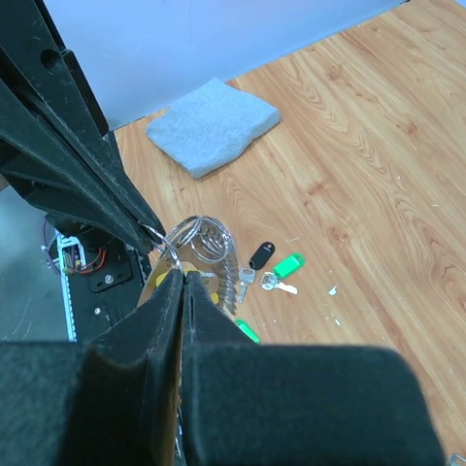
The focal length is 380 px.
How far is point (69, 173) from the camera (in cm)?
14.5
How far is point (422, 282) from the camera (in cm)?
47.6
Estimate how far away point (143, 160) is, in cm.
70.9
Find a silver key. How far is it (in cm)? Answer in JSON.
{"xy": [248, 276], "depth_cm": 53.8}
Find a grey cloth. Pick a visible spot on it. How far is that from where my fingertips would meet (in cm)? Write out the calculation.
Where the fingertips would meet: pixel (184, 280), depth ≈ 14.9 cm
Grey cloth: pixel (209, 126), depth ≈ 67.6 cm
Ahead = object depth - fingertip depth = 67.6 - 14.9 = 52.7 cm
Right of the fingertips ≈ 2.1 cm
Down from the fingertips ≈ -20.6 cm
Total distance = √(ahead² + right² + down²) = √(52.7² + 2.1² + (-20.6)²) = 56.6 cm
